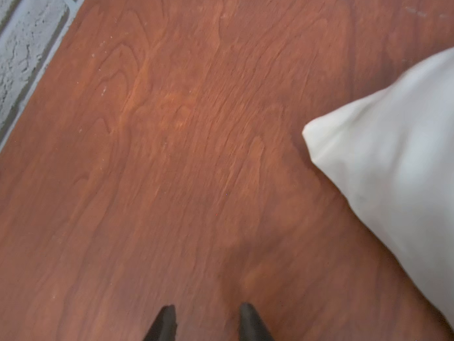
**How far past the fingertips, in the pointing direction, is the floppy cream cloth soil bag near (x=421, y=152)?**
0.014 m.

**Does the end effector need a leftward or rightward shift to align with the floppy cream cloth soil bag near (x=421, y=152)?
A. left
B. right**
B

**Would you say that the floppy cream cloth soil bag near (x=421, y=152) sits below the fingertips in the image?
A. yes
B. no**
B

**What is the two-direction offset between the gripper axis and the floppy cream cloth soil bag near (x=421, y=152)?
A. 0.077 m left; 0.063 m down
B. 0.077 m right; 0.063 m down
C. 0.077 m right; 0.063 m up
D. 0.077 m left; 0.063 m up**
C

